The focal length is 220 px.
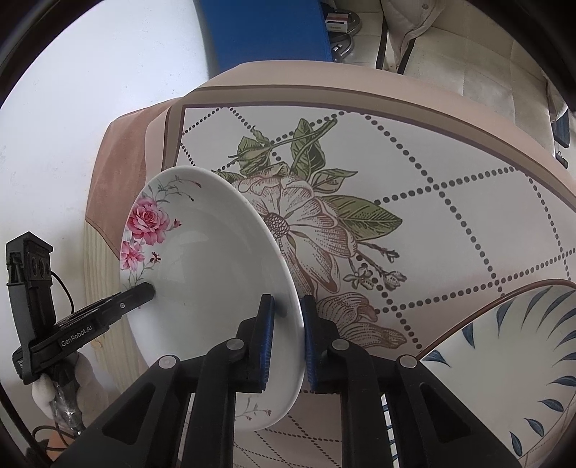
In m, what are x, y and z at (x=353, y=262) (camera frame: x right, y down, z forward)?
(0.036, 0.009, 0.115)

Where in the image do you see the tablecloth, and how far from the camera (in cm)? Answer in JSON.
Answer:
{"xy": [449, 188], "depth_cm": 8.9}

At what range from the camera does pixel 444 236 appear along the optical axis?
92 millimetres

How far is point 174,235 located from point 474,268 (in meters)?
0.215

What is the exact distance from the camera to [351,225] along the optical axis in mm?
115

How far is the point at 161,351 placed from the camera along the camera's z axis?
7.22 inches

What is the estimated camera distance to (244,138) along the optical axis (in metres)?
0.144

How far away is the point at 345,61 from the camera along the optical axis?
0.380m

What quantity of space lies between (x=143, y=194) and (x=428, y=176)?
204mm

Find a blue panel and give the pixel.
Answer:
[265,28]

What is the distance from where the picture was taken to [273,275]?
120 millimetres

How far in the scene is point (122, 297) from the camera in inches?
6.93

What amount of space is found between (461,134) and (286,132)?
0.107 metres

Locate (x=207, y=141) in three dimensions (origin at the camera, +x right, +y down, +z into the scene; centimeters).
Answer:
(-6.4, -8.5, 16.1)

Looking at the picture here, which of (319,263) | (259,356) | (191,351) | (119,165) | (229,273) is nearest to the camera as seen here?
(259,356)

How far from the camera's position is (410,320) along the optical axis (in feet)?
0.332

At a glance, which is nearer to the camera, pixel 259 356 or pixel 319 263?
pixel 259 356

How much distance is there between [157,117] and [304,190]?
185 millimetres

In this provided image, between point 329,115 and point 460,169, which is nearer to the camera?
point 460,169
